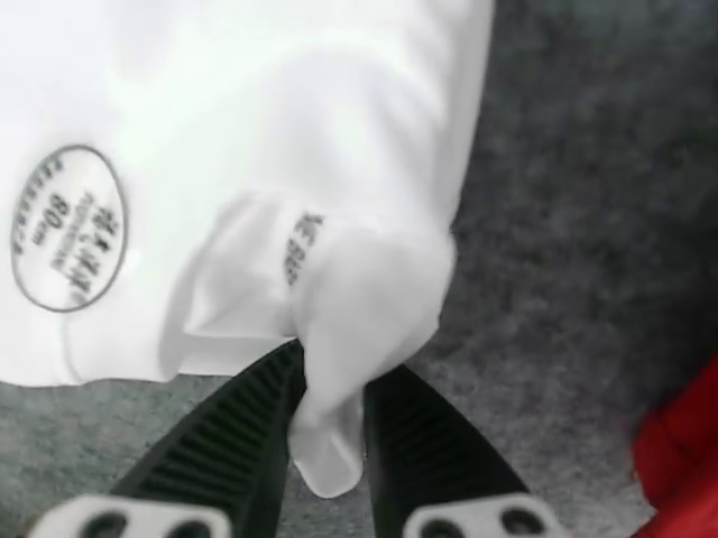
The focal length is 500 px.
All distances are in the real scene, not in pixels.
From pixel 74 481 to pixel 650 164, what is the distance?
0.187 m

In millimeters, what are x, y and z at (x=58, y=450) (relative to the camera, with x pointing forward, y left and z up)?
(157, 97, -56)

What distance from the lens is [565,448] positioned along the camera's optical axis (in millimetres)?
128

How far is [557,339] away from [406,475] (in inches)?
1.73

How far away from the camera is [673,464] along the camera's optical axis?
103mm

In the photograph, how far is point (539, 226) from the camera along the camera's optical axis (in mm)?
93

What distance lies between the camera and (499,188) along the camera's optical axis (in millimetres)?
89

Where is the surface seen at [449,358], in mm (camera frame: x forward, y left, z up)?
(114, -18, -20)

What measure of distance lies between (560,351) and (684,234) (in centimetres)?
3.4

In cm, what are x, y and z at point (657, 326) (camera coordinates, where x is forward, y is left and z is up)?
(10.2, -5.8, -1.1)

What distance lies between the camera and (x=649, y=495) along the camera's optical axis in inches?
4.33

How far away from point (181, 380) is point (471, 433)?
2.86 inches

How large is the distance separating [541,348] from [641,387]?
25mm

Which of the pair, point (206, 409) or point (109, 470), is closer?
point (206, 409)

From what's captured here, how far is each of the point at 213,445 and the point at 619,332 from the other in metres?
0.083

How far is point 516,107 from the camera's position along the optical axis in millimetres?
81

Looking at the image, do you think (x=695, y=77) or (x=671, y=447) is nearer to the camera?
(x=695, y=77)

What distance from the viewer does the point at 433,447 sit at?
0.093 metres

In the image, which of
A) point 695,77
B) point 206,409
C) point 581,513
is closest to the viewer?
point 695,77

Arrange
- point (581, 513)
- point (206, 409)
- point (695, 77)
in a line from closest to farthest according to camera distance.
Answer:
point (695, 77) → point (206, 409) → point (581, 513)

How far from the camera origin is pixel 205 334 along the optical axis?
4.52 inches

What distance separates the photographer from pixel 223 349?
4.62 inches

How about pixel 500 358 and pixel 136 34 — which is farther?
pixel 500 358
